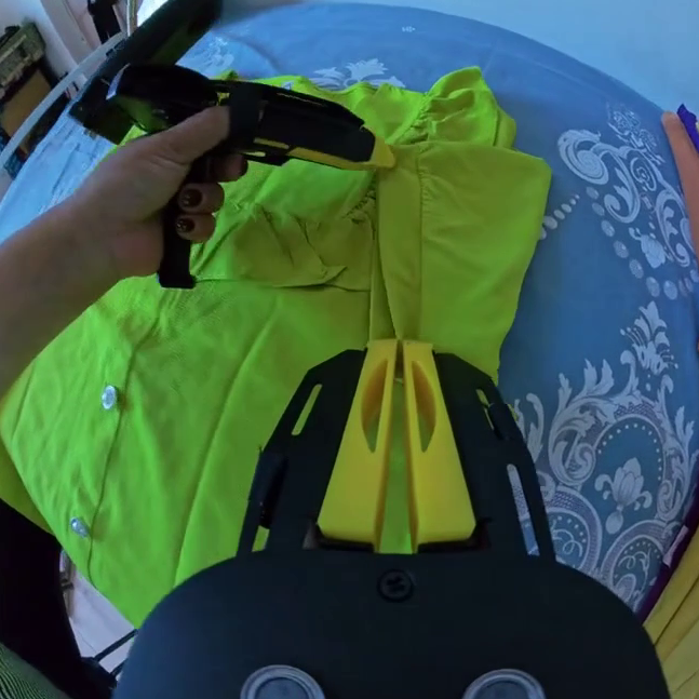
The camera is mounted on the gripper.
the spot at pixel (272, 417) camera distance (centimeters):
32.9
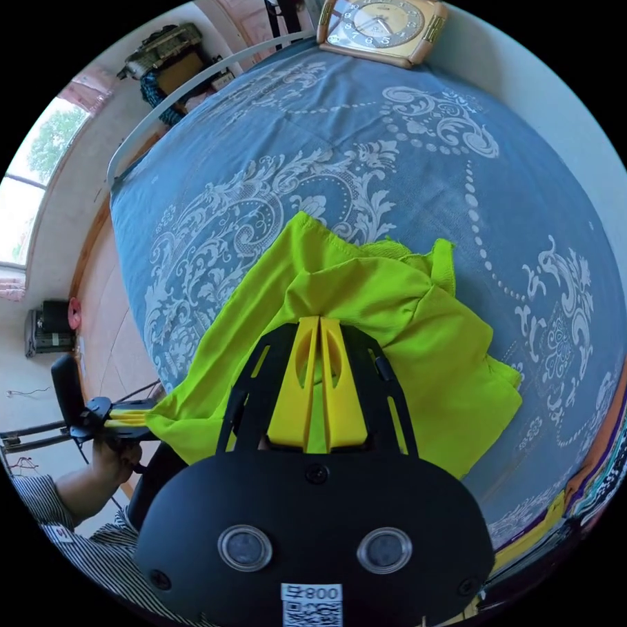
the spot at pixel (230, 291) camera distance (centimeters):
36.5
